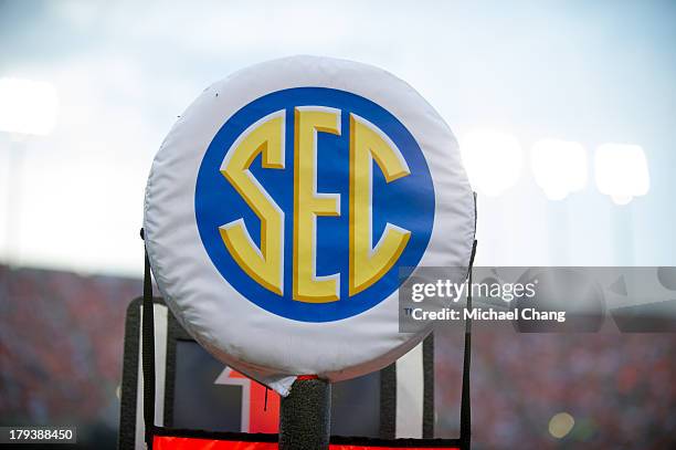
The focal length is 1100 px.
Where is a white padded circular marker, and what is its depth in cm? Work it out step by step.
Pixel: (213, 262)
Edges: (210, 352), (395, 80)
Size in the image = sqrt((395 - 210)**2 + (352 - 80)**2) = 329 px
True size ~ 40.0 cm
Distance = focal length * true size / size in the image = 1100 * 40.0 / 329 = 133.7 cm
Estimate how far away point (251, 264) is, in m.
1.324
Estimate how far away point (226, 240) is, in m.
1.331
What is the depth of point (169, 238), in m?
1.337
